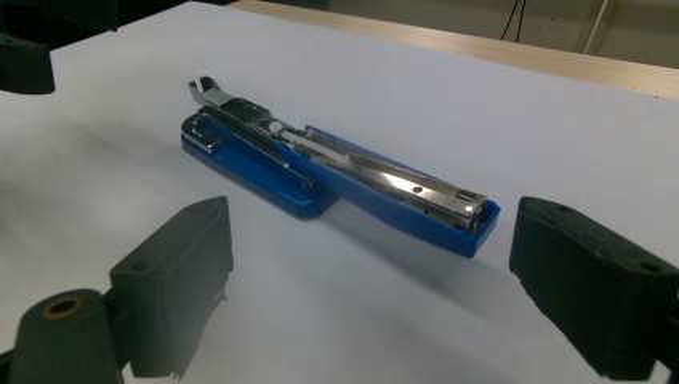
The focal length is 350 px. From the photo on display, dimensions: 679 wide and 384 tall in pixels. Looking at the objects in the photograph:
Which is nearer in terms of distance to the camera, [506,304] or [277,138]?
[506,304]

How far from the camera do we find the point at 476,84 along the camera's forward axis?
0.907 ft

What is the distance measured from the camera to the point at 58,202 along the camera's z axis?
0.22m

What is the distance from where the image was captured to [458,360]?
13.1 centimetres

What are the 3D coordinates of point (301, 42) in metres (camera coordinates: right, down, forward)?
(-0.040, -0.160, 0.372)

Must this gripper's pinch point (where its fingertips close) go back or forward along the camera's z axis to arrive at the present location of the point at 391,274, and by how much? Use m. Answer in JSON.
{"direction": "forward", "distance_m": 0.048}

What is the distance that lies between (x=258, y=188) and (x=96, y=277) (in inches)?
3.66

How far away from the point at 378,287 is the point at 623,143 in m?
0.18

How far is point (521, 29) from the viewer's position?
1.21m

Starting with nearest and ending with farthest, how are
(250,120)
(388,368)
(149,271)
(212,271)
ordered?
(149,271)
(212,271)
(388,368)
(250,120)

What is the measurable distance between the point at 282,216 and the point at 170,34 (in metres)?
0.37

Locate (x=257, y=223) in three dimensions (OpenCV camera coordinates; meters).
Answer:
(-0.045, 0.017, 0.191)

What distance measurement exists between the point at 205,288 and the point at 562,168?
0.662ft

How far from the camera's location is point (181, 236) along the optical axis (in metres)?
0.07

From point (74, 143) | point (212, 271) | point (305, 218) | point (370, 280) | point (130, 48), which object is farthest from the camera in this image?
point (130, 48)

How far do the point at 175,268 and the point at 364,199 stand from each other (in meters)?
0.10

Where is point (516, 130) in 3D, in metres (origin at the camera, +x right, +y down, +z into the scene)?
(0.117, -0.040, 0.229)

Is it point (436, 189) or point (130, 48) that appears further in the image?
point (130, 48)

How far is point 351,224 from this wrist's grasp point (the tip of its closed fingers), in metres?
0.07

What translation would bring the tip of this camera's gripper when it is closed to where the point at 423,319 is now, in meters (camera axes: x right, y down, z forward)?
(0.026, 0.046, 0.032)

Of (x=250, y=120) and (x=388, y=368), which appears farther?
(x=250, y=120)

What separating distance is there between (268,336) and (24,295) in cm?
13.0

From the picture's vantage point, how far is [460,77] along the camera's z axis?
0.29 m

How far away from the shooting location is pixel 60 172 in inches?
9.66

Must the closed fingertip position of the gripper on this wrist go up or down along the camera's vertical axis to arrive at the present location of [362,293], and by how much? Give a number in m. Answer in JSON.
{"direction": "down", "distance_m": 0.039}

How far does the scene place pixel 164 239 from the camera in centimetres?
7.3

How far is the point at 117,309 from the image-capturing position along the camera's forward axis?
0.06 metres
